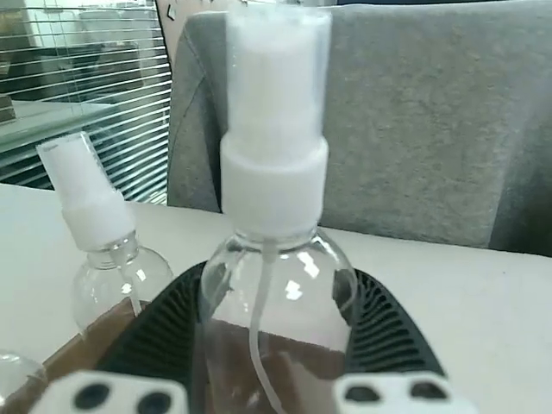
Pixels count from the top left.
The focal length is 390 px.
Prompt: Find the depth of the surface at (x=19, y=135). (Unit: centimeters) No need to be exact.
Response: Roughly 84 cm.

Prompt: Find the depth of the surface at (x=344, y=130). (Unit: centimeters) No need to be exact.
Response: Roughly 34 cm.

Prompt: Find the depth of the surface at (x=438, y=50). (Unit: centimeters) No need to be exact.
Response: Roughly 30 cm.

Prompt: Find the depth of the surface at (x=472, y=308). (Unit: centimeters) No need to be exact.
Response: Roughly 25 cm.

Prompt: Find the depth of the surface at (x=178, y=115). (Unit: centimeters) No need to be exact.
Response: Roughly 44 cm.

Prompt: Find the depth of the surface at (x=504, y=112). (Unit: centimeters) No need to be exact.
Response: Roughly 30 cm.

